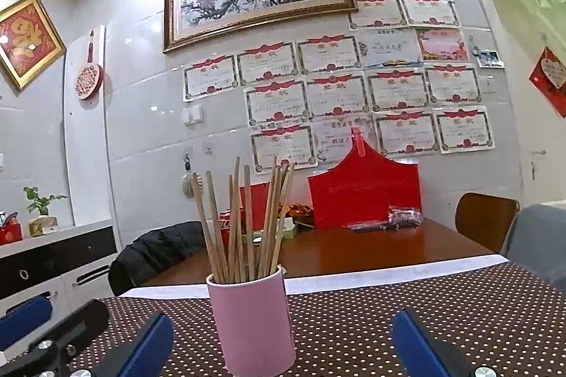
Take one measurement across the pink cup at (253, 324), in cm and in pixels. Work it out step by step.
Physical size ≈ 7.6 cm
Edges: (217, 330), (289, 319)
Size in pixels = √((289 − 217)² + (330 − 319)²) = 73 px
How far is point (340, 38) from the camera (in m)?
1.196
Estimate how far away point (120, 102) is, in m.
1.425
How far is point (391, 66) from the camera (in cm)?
118.1
